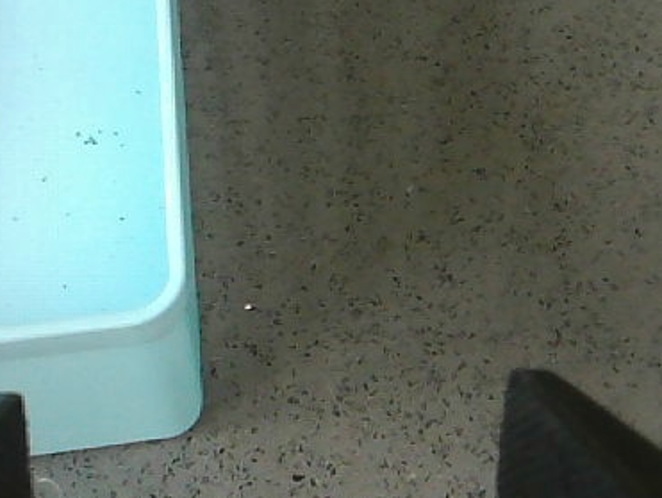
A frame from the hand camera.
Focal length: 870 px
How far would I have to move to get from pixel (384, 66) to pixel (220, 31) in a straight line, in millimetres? About 85 millimetres.
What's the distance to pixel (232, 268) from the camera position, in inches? About 13.8 inches.
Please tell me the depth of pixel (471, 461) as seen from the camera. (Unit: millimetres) About 308 millimetres.
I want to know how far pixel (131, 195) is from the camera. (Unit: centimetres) About 37.0 centimetres.
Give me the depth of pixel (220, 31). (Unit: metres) About 0.427 metres.
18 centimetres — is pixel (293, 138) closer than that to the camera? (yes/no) No.
